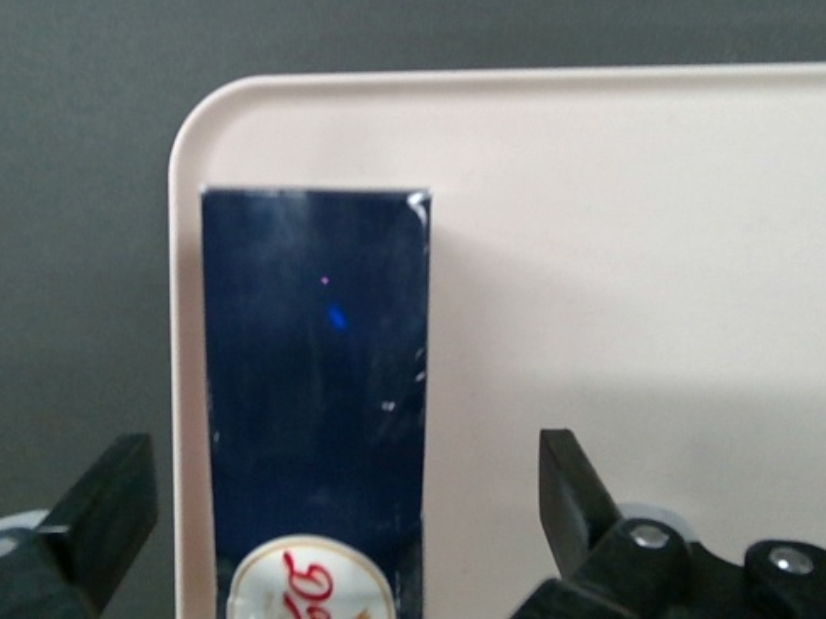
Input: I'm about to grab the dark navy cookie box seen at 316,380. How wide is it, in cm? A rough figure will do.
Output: 6cm
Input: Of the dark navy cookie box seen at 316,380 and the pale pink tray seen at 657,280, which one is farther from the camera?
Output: the pale pink tray
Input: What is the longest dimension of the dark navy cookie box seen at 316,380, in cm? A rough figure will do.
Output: 9cm
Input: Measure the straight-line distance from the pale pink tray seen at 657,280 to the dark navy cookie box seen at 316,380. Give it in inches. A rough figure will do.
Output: 6in
